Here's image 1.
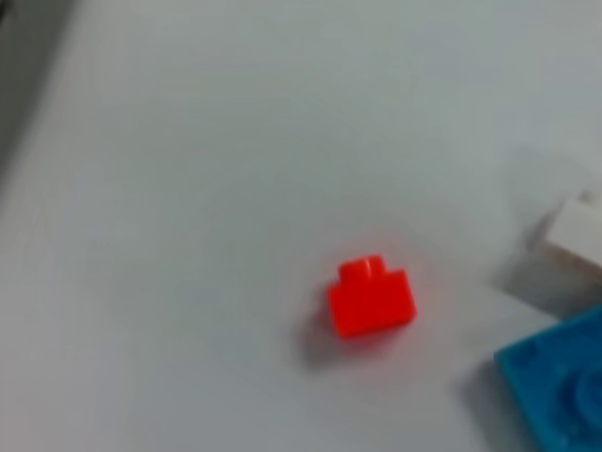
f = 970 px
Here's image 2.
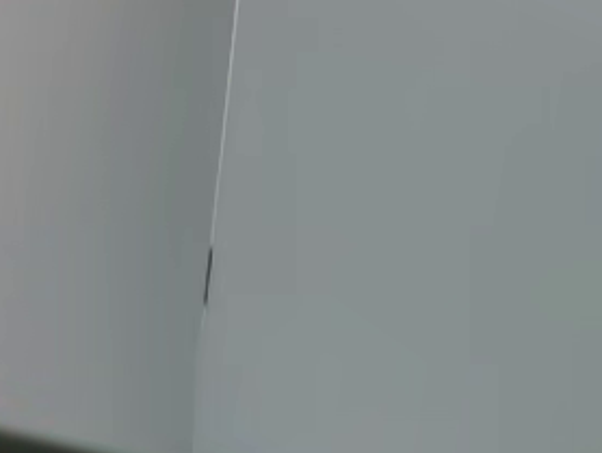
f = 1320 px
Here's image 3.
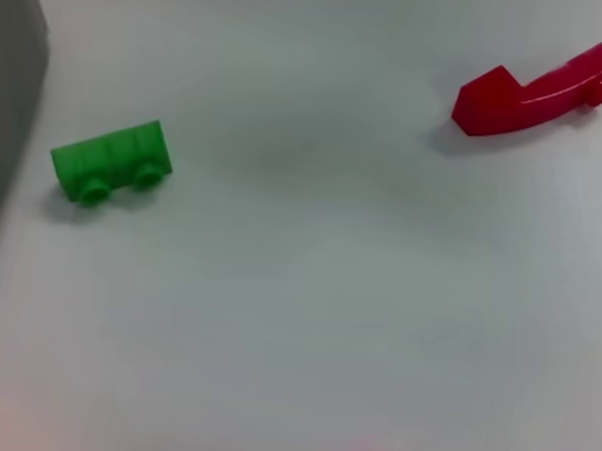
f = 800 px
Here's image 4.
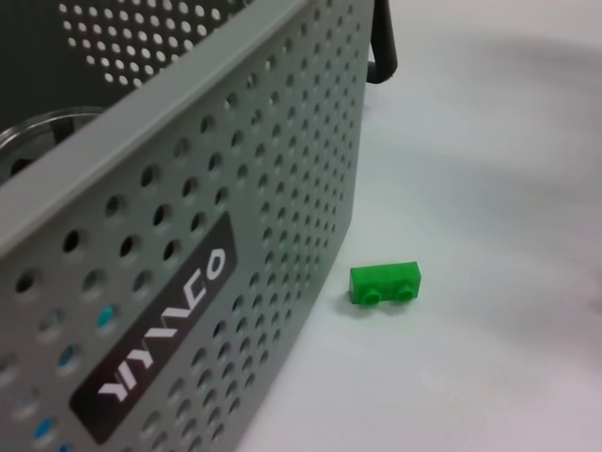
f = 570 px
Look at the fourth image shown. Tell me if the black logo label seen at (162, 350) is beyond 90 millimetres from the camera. yes
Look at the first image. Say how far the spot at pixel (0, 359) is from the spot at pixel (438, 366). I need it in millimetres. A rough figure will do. From the spot at pixel (0, 359) to the spot at pixel (438, 366) it is 90 millimetres.
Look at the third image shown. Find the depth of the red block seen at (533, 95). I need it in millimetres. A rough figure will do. Looking through the camera, the red block seen at (533, 95) is about 236 millimetres away.
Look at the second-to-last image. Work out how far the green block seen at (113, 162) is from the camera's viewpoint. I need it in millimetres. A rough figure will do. The green block seen at (113, 162) appears at a camera distance of 224 millimetres.
